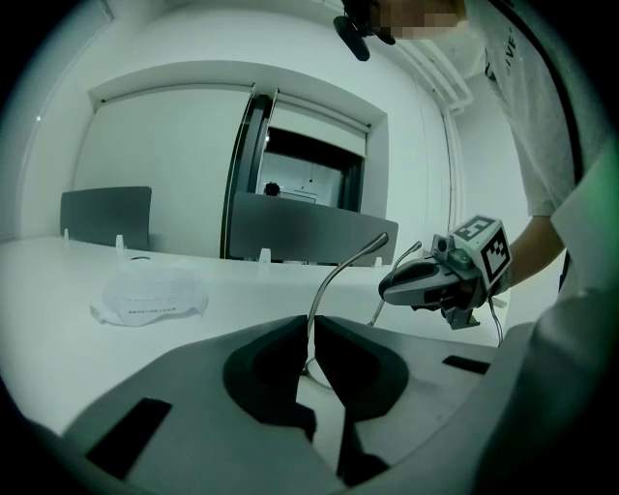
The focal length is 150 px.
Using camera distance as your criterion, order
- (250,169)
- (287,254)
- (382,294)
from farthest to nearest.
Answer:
(250,169), (287,254), (382,294)

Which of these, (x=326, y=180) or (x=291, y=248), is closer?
(x=291, y=248)

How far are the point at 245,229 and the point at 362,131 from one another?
1.125 m

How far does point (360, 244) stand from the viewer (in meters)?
0.677

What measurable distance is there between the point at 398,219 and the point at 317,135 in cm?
77.0

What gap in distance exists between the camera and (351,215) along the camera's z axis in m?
0.636

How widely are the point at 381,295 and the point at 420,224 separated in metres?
1.132

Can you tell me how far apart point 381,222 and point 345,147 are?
2.041 feet

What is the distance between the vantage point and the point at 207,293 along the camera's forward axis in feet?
0.846

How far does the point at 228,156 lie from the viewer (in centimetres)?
63.6

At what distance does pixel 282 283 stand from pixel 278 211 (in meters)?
0.282

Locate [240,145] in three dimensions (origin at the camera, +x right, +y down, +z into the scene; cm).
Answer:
(-40.5, -58.5, 70.7)

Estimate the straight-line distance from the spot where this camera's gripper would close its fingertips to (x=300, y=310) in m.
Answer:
0.171

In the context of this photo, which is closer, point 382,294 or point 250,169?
point 382,294

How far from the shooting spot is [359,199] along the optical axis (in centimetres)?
103.7

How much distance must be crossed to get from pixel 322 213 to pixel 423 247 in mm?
1011

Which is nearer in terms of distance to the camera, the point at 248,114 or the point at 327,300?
the point at 327,300

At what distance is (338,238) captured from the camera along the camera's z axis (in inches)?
24.95

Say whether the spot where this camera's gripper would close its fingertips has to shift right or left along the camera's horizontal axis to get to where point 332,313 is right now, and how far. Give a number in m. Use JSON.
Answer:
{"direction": "right", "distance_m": 0.035}

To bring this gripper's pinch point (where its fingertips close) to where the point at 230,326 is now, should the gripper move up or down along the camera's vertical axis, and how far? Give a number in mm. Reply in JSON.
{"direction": "down", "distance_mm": 66}

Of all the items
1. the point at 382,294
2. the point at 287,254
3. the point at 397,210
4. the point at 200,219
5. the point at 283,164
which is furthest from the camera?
the point at 283,164

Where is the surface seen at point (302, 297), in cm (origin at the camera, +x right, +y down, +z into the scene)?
(-1.8, 11.8, 32.4)

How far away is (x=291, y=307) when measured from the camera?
0.886ft

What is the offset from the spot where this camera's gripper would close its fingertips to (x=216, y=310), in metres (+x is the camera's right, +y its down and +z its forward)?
(-0.166, 0.057, 0.100)

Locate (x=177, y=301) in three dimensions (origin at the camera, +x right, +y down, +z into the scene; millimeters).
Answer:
(-235, 99, 198)

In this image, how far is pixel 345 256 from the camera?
2.167 ft

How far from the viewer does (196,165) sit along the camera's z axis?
0.588 meters
